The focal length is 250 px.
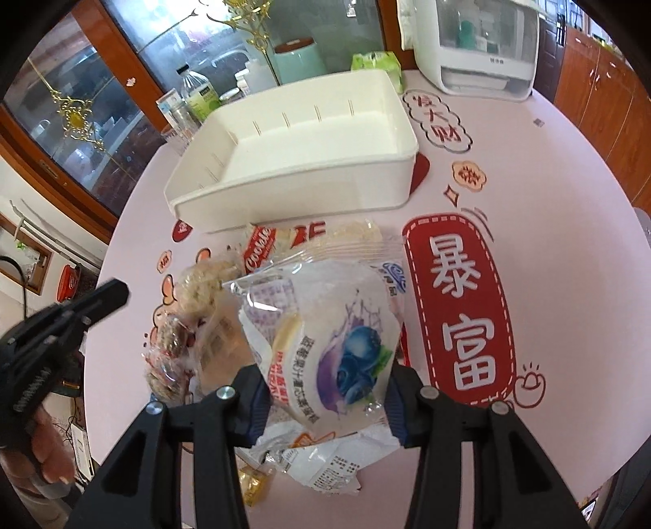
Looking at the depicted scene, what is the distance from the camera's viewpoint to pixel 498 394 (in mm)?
174

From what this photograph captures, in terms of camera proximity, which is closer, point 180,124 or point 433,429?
point 433,429

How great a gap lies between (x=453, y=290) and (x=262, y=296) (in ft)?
0.67

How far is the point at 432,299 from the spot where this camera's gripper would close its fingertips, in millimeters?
142

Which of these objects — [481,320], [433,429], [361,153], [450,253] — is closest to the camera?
[433,429]

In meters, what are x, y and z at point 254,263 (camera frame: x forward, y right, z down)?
(0.271, -0.080, -0.019)

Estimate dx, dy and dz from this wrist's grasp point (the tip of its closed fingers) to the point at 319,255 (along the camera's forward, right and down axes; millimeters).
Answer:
(95, -8, -59)

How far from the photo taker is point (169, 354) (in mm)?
243

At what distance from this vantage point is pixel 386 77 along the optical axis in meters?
0.27

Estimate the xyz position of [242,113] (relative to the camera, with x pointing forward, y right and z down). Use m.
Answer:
(0.364, -0.155, -0.306)

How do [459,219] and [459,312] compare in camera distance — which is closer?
[459,312]

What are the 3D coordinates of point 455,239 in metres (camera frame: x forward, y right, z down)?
(0.243, 0.140, -0.044)

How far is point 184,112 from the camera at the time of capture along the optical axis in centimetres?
43.8

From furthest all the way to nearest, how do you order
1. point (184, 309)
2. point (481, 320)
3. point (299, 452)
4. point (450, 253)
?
1. point (184, 309)
2. point (450, 253)
3. point (481, 320)
4. point (299, 452)

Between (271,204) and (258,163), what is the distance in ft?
0.51

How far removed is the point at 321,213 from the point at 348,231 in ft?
0.27

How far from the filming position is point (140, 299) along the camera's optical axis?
0.33m

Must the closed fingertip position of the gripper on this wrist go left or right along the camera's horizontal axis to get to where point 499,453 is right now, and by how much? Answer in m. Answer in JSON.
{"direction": "right", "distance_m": 0.045}

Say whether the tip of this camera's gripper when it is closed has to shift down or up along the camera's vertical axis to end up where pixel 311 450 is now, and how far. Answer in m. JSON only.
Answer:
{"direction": "down", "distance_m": 0.083}

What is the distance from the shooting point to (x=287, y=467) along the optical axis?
0.16 m

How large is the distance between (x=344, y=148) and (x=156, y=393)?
420 millimetres

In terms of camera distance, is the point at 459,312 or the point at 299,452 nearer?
the point at 299,452

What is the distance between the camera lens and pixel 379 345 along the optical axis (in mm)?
83

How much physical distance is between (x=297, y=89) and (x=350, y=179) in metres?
0.25

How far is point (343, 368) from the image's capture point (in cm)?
7.7

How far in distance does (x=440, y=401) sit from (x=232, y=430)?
0.217 feet

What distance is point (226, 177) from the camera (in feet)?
1.25
